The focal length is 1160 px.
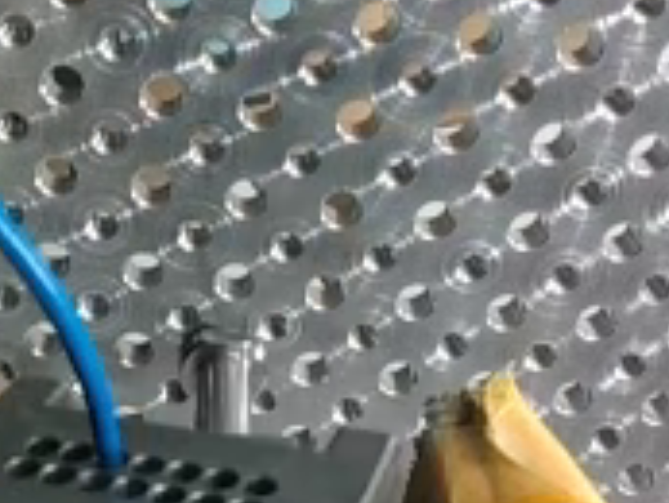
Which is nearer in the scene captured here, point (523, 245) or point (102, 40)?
point (102, 40)

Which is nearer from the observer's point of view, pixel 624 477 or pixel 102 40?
pixel 102 40

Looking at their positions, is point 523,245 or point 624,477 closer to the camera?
point 523,245

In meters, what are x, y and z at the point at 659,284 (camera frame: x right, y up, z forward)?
(0.070, -0.007, 0.263)

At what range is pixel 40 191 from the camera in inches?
9.38

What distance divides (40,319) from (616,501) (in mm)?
144

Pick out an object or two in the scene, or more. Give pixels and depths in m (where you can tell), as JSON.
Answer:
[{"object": "small metal pin", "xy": [218, 381], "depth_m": 0.249}, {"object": "dark connector", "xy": [141, 485]}]

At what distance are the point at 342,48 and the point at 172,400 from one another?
3.56 inches

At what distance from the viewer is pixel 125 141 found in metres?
0.24

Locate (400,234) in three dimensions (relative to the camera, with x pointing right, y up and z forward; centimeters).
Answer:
(1.4, 0.4, 25.0)

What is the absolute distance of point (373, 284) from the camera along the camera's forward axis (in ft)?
0.84

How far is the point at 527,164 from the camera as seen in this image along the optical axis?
0.25 metres

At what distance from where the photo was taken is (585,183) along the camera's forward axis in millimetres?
250

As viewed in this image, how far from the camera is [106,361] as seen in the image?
0.26m

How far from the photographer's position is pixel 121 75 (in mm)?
229

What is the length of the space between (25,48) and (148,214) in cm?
4.3

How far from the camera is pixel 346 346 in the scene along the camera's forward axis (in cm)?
26.2

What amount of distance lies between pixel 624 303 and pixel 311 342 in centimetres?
6.9
